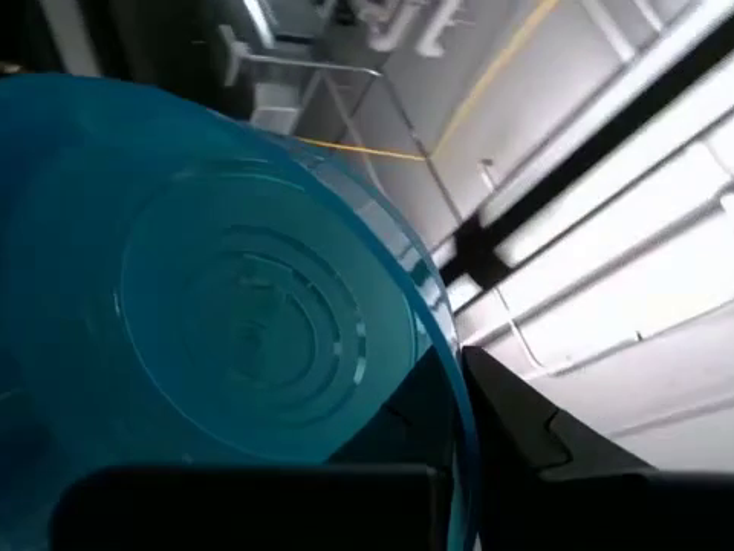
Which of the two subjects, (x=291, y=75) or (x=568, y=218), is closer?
(x=568, y=218)

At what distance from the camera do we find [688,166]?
1.619 m

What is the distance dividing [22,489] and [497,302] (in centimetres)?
244.8

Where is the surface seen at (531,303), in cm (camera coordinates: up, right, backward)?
(-13.5, 78.5, -230.0)

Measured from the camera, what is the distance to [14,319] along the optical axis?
5.62 inches

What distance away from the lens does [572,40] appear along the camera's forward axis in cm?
188.6

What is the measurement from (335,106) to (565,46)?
64.61 inches

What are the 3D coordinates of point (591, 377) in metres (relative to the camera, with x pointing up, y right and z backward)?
(-0.449, 0.990, -2.102)

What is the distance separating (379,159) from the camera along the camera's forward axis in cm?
300.7

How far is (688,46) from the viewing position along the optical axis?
0.865 meters

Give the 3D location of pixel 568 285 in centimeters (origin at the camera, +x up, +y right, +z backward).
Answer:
(-4.4, 89.0, -212.0)

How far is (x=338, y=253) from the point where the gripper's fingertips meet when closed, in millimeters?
40

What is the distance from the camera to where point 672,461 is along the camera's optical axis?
1867mm

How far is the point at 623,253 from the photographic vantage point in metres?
1.881

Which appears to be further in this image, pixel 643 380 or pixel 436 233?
pixel 436 233

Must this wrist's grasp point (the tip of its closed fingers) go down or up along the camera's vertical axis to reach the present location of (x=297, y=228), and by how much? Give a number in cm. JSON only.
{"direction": "up", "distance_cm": 3.2}

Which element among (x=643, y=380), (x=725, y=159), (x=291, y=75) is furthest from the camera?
(x=291, y=75)

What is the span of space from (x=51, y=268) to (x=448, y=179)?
8.339 feet

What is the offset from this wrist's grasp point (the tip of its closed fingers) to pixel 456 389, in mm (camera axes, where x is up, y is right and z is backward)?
(1, -4, 28)

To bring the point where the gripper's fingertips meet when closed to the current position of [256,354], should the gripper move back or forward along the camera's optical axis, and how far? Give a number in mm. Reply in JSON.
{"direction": "forward", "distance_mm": 34}

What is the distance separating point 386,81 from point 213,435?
2.912 m

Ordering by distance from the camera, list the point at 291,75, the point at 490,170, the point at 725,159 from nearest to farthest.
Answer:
the point at 725,159, the point at 490,170, the point at 291,75

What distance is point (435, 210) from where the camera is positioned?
2700mm

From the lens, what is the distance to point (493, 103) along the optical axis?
2258 mm

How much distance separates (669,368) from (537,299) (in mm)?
633

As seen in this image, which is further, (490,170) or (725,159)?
(490,170)

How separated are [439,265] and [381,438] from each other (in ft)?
4.909
